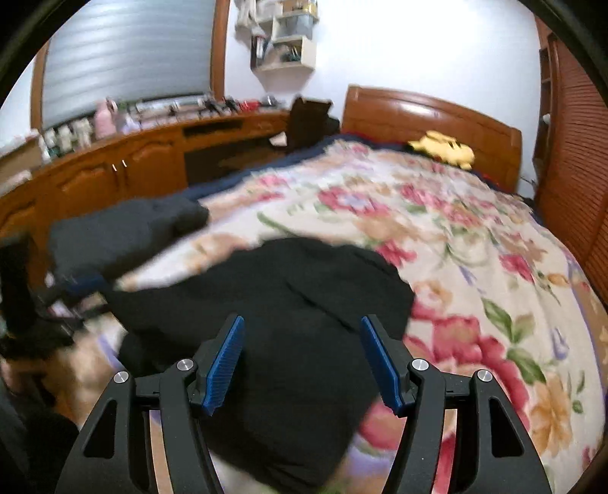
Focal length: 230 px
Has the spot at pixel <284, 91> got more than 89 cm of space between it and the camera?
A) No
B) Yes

B

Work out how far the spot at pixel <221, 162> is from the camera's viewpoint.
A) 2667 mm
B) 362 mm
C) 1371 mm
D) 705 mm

C

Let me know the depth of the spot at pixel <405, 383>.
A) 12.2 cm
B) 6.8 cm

B

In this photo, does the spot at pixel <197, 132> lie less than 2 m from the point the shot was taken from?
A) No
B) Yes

B

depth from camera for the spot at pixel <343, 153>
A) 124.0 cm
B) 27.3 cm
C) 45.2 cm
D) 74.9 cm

A

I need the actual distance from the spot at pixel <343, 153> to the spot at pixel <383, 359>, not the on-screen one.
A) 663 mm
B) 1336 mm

B

